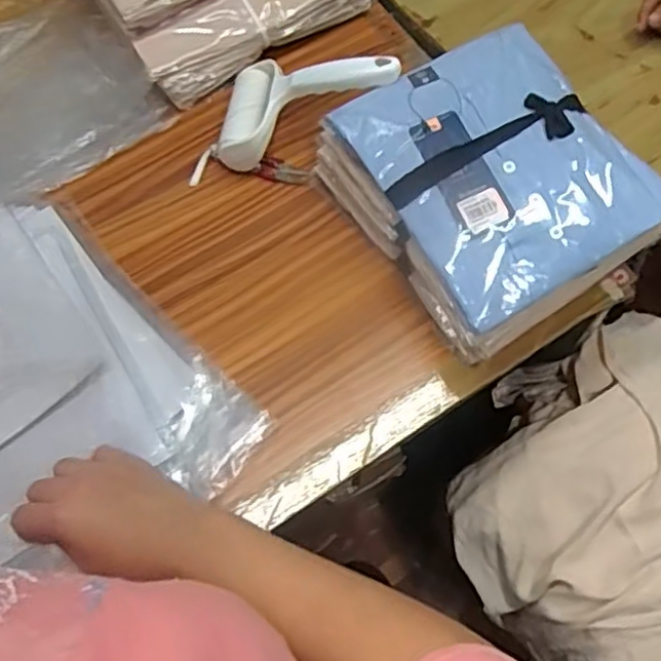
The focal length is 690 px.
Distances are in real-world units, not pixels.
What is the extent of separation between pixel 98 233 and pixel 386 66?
323mm

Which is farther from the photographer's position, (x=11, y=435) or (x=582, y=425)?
(x=582, y=425)

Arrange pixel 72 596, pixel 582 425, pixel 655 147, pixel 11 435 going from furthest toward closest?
1. pixel 582 425
2. pixel 655 147
3. pixel 11 435
4. pixel 72 596

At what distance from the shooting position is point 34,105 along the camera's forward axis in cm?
68.6

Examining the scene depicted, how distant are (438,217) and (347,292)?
0.138 metres

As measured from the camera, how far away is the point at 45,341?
2.086 ft

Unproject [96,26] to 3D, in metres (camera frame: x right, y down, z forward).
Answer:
(-0.249, -0.334, 0.750)

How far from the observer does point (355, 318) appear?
0.647 m

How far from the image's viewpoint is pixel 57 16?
0.782 metres

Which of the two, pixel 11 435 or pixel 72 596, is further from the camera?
pixel 11 435

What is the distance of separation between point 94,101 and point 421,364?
1.358 ft

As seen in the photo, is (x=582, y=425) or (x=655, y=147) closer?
(x=655, y=147)

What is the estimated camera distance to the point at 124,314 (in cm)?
65.4

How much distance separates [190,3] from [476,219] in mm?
386

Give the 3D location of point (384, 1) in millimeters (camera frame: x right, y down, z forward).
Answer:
(67, -392, 787)

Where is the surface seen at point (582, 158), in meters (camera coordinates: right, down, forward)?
(0.216, -0.148, 0.560)

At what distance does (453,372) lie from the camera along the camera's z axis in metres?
0.616

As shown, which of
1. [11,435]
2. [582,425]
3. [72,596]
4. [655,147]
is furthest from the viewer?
[582,425]

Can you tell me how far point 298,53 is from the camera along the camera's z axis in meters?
0.771

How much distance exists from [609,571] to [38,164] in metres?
0.714

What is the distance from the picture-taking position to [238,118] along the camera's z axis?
0.682m

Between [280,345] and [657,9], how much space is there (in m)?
0.546

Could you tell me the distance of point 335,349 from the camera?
2.082ft
